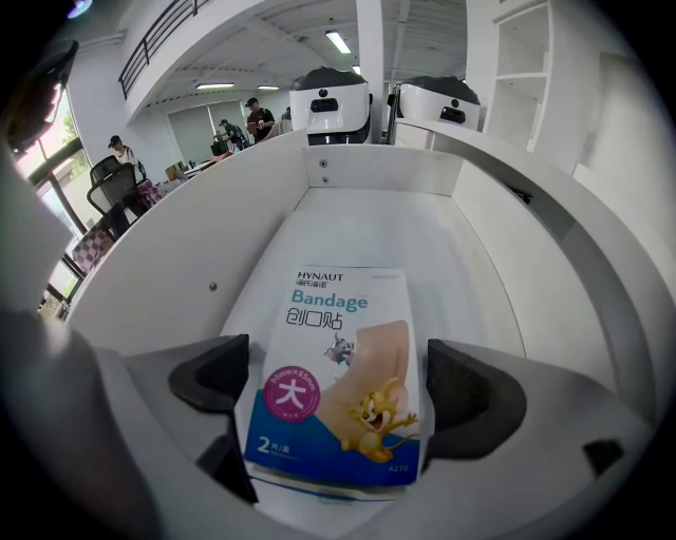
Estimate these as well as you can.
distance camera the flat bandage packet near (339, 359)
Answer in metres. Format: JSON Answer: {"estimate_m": 0.084}
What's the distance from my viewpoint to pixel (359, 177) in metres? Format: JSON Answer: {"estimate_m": 0.275}
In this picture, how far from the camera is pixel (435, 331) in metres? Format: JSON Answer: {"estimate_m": 0.107}
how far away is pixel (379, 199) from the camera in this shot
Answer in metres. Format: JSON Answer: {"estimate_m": 0.255}
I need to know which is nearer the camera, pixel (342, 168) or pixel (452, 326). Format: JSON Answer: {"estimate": "pixel (452, 326)"}
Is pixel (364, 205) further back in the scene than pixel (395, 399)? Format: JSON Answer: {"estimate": true}
